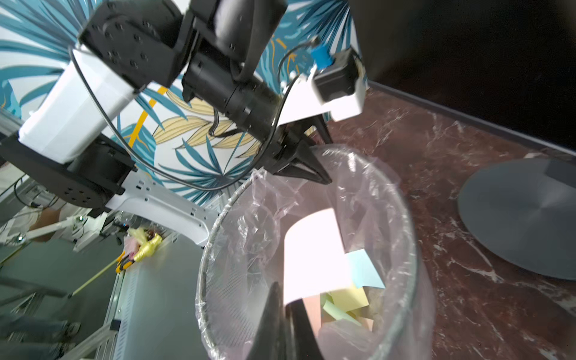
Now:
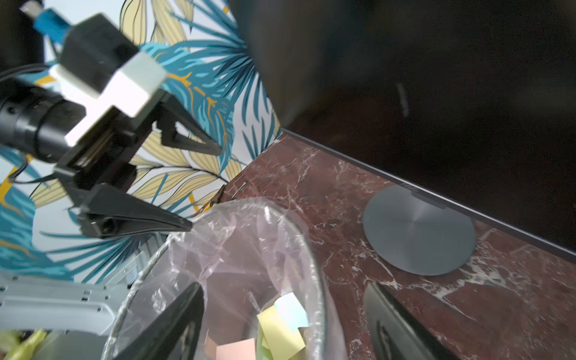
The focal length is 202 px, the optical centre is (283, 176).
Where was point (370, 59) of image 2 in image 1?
out of view
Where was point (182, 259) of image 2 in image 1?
[262, 196]
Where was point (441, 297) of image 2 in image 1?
[568, 308]
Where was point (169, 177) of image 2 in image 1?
hidden
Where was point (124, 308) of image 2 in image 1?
[217, 223]
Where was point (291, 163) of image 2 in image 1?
[370, 125]
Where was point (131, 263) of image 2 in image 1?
[215, 201]
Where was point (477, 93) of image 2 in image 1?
out of view
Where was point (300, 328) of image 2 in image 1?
[364, 287]
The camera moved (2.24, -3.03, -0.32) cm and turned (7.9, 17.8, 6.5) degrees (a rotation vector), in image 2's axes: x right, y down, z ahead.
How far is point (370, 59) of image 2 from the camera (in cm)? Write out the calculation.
Same point in image 1: out of view, so can't triangulate
Estimated depth: about 22.1 cm
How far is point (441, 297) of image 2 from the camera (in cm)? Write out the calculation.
Same point in image 1: (568, 308)
Lens distortion: small, but non-square pixels can throw off triangulation
Estimated depth: about 35.0 cm
